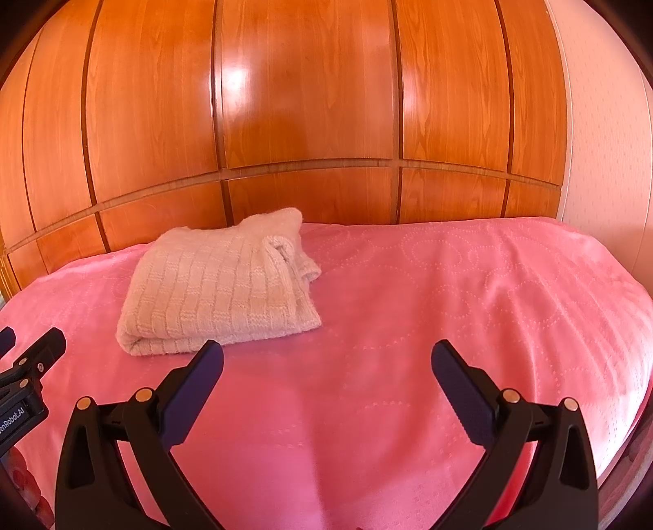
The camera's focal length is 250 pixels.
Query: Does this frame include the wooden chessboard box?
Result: no
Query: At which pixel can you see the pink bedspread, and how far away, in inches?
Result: [468, 305], 10.9 inches
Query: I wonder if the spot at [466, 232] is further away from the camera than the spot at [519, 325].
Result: yes
